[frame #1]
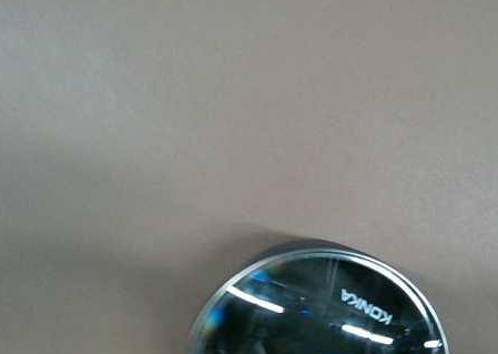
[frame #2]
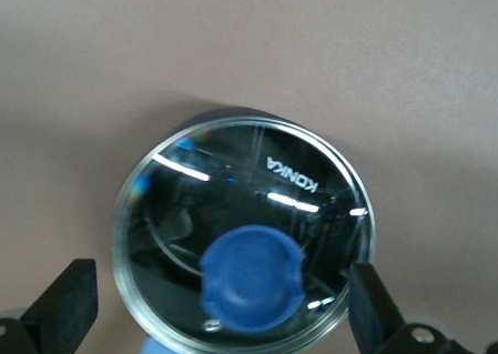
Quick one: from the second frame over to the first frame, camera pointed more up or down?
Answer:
up
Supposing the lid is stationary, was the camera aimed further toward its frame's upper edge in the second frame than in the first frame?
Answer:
no
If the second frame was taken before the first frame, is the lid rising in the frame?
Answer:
no
